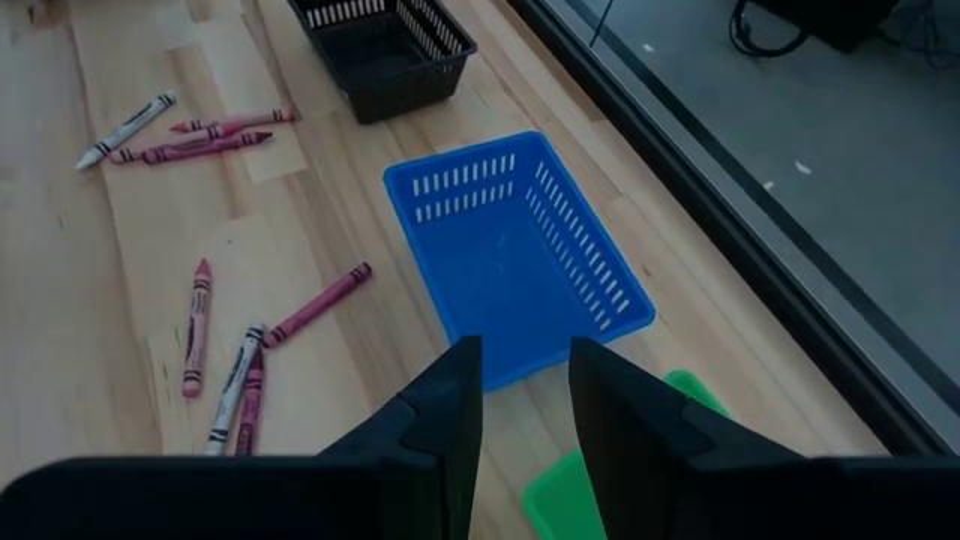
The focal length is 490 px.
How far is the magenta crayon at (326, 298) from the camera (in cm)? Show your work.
Physical size ≈ 8.0 cm
Opposite edges: (264, 345), (369, 267)
Size in the image = √((369 − 264)² + (345 − 267)²) = 131 px
Depth = focal length × physical size / size in the image = 490 × 8.0 / 131 = 29.9 cm
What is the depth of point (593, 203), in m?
0.382
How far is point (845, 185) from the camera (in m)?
1.580
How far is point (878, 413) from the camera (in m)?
0.305
